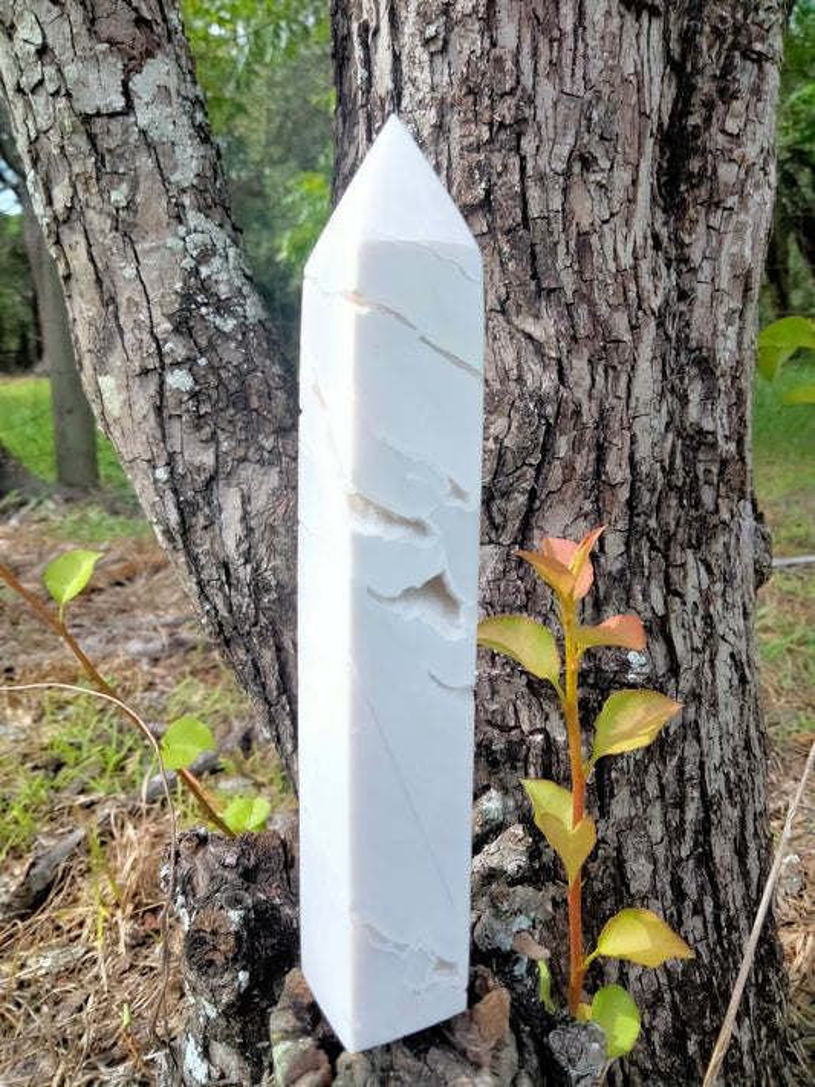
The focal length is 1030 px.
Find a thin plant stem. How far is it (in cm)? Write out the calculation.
Pixel: (575, 804)
Endpoints: (569, 603), (575, 1015)
Apparent size = sqrt((575 - 569)^2 + (1015 - 603)^2) = 412 px
Physical size: about 12.2 cm
Distance from the camera = focal length * physical size / apparent size = 1030 * 12.2 / 412 = 30.5 cm
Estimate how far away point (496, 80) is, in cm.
36.3
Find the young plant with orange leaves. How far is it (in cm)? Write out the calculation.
Pixel: (571, 804)
Endpoints: (557, 538), (621, 1052)
Apparent size = sqrt((621 - 557)^2 + (1052 - 538)^2) = 518 px
Physical size: about 15.3 cm
Distance from the camera = focal length * physical size / apparent size = 1030 * 15.3 / 518 = 30.4 cm
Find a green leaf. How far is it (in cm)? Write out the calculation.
Pixel: (639, 939)
Endpoints: (600, 934), (687, 945)
Apparent size = sqrt((687 - 600)^2 + (945 - 934)^2) = 88 px
Physical size: about 2.6 cm
Distance from the camera = focal length * physical size / apparent size = 1030 * 2.6 / 88 = 30.4 cm
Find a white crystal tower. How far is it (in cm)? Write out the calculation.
Pixel: (390, 600)
Endpoints: (383, 1043), (398, 126)
Apparent size = sqrt((398 - 383)^2 + (1043 - 126)^2) = 917 px
Physical size: about 24.0 cm
Distance from the camera = focal length * physical size / apparent size = 1030 * 24.0 / 917 = 27.0 cm
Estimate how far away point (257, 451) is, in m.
0.407
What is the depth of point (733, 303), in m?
0.394
